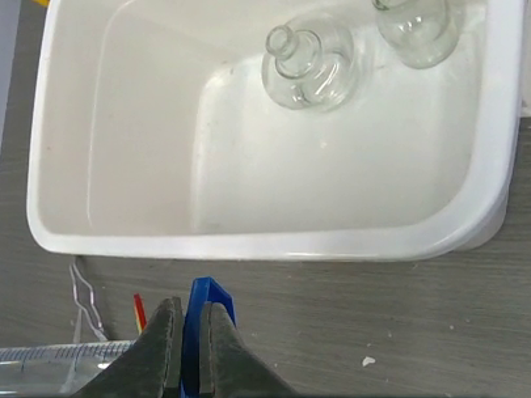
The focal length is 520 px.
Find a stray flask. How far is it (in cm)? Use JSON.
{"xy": [310, 68], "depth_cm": 39.2}
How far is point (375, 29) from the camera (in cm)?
41.5
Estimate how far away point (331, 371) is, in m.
0.422
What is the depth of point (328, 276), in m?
0.432
